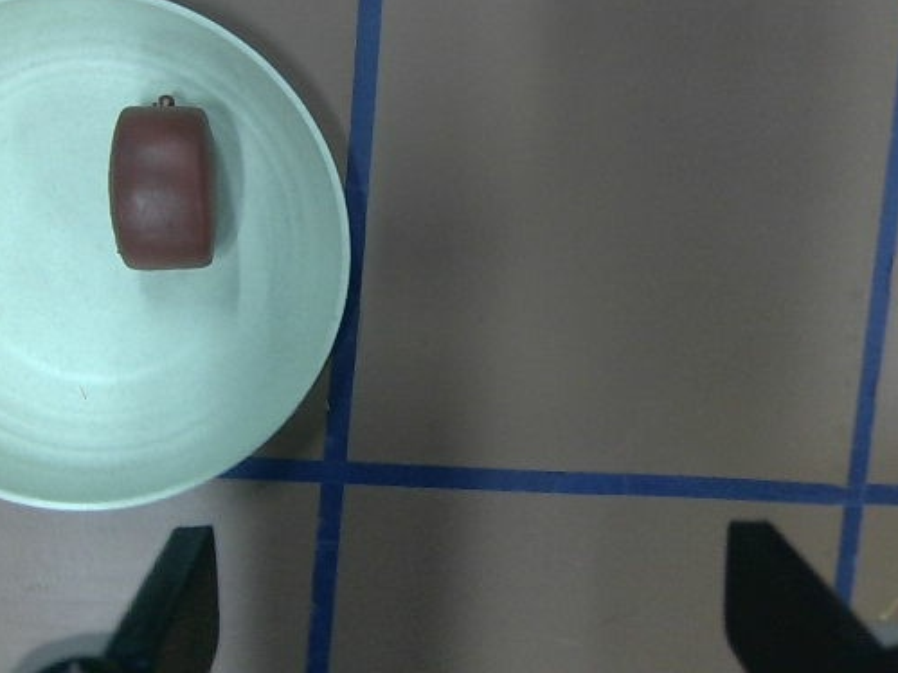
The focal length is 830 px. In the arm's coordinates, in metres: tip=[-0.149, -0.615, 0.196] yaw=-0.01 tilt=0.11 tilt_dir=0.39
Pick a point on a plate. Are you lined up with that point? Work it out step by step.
Plate: pixel (58, 376)
Going straight down, the gripper lands at: (381, 348)
Gap right in the image ≈ -0.134 m
Gap up in the image ≈ -0.007 m
Image right, in the arm's axes = (cos(yaw), sin(yaw)) = (cos(-0.01), sin(-0.01)) = (1.000, -0.010)
Image up, in the arm's axes = (-sin(yaw), cos(yaw)) = (0.010, 1.000)
Move = gap right × image right + gap up × image up = -0.134 × (1.000, -0.010) + (-0.007) × (0.010, 1.000) = (-0.134, -0.006) m
Target = tip + move = (-0.149, -0.615) + (-0.134, -0.006) = (-0.283, -0.621) m
Distance to move = √((-0.134)² + (-0.006)²) = 0.134 m
Lined up (within 0.02 m)? 0.134 ≥ 0.02, so no
